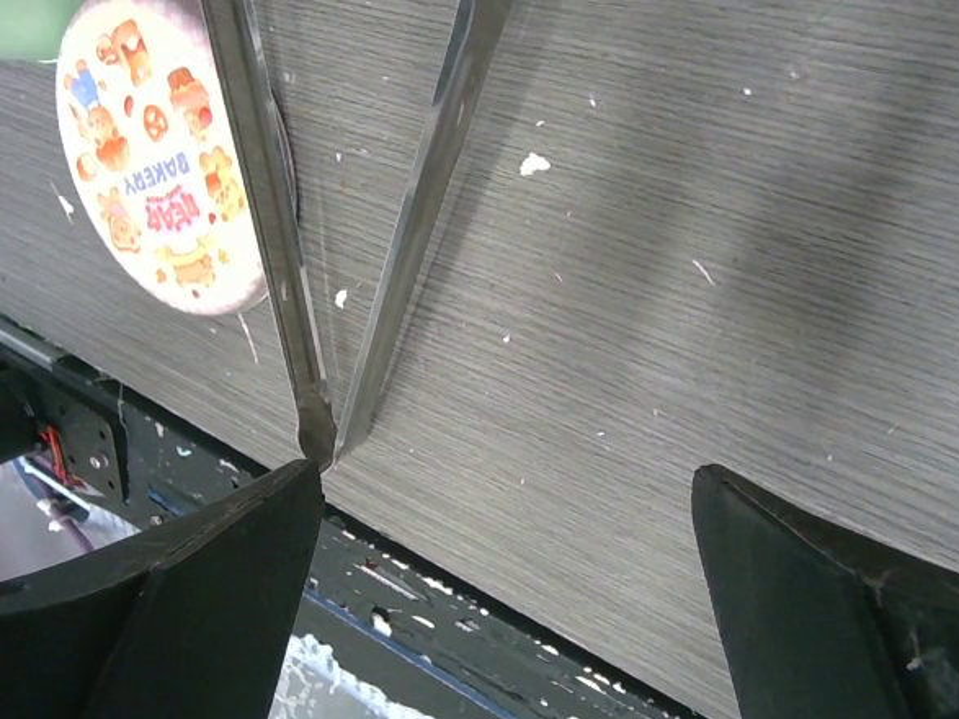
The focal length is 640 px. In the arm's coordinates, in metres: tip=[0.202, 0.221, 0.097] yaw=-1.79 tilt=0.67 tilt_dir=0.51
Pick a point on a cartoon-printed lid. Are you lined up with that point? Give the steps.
Cartoon-printed lid: pixel (142, 121)
Going straight down, the gripper lands at: (628, 365)
Offset right in the image ≈ -0.211 m
Offset up in the image ≈ 0.080 m
Image right, in the arm's axes = (cos(yaw), sin(yaw)) = (cos(-1.79), sin(-1.79)) = (-0.217, -0.976)
Image up, in the arm's axes = (-sin(yaw), cos(yaw)) = (0.976, -0.217)
Move = offset right × image right + offset up × image up = -0.211 × (-0.217, -0.976) + 0.080 × (0.976, -0.217) = (0.124, 0.189) m
Target = tip + move = (0.202, 0.221) + (0.124, 0.189) = (0.326, 0.410) m
Distance to move = √(0.124² + 0.189²) = 0.226 m
Lined up (within 0.02 m)? 0.226 ≥ 0.02, so no
